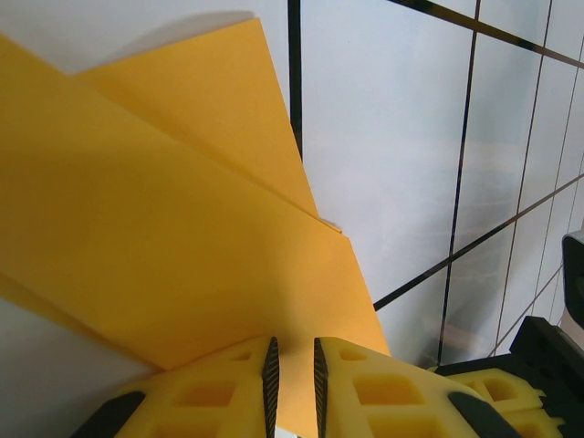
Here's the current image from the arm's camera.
d_depth(the surface at 416,56, the surface at 154,196)	0.052 m
the surface at 455,279 or the surface at 412,288 farther away	the surface at 455,279
the surface at 553,44 to the surface at 412,288 dist	0.187 m
the surface at 405,174 distance from lens	0.127 m
the surface at 553,44 depth value	0.217 m
the surface at 213,196 observed depth	0.074 m
the surface at 213,196 distance from the surface at 416,56	0.087 m
